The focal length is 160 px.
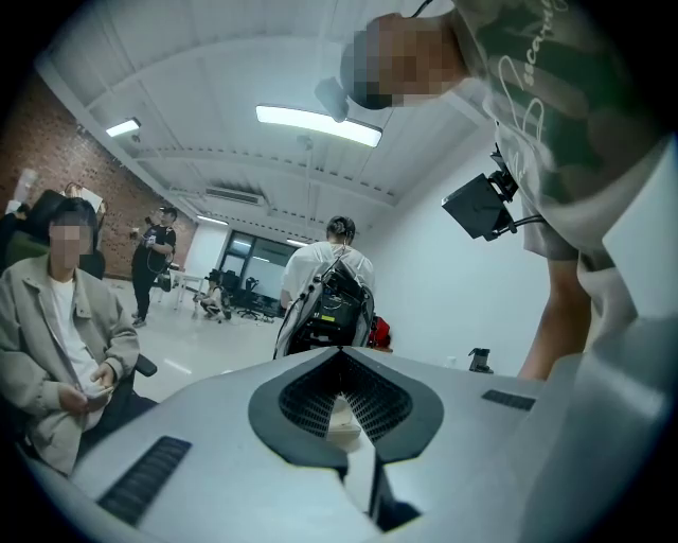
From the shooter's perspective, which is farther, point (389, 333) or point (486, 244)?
point (389, 333)

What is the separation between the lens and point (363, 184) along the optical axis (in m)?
2.15

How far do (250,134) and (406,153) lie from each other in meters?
1.92

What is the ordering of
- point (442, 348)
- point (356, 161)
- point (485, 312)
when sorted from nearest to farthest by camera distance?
point (485, 312) → point (442, 348) → point (356, 161)

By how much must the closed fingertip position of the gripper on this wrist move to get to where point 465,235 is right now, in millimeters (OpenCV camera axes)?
(922, -308, 880)

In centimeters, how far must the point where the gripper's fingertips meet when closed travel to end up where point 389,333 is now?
168.9

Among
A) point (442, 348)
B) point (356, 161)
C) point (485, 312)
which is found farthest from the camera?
point (356, 161)

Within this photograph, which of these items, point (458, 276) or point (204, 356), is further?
point (204, 356)

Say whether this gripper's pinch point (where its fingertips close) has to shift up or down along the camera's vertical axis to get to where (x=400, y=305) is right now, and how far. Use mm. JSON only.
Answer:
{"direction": "down", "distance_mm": 308}

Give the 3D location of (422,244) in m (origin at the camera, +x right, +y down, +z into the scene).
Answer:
(0.806, -0.254, 1.449)

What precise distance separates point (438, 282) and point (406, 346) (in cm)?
63.5

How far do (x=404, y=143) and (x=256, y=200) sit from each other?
255.7cm

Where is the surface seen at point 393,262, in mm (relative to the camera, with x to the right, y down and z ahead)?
(659, -98, 1888)

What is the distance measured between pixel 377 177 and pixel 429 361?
219.4cm

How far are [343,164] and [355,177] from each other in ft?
0.84

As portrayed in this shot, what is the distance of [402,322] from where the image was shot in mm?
1457

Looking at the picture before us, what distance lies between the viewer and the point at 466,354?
782 mm

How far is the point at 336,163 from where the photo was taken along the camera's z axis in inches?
74.80

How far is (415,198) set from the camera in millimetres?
1678

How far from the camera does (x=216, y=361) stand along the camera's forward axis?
1.65m

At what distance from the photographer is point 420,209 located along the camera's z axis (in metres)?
1.57

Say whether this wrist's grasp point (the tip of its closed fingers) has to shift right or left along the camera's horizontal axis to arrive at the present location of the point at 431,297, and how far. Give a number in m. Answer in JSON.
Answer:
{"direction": "right", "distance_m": 0.746}

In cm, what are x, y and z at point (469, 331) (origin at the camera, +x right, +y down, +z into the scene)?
(82.8, 38.7, 81.7)

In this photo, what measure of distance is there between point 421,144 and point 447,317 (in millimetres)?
1796

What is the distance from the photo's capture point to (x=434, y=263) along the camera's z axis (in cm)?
124.2

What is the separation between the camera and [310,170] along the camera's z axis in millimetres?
2036
